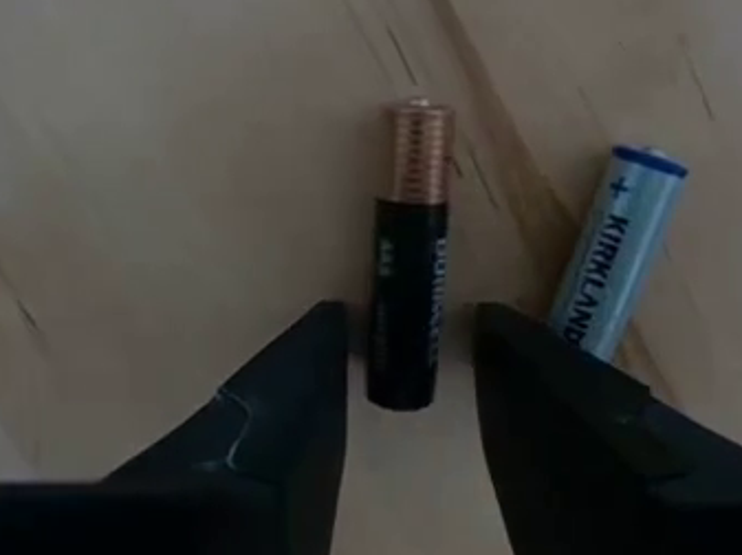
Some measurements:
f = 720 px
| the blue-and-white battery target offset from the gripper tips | 1.0 in right, 0.6 in up, 0.3 in back. |
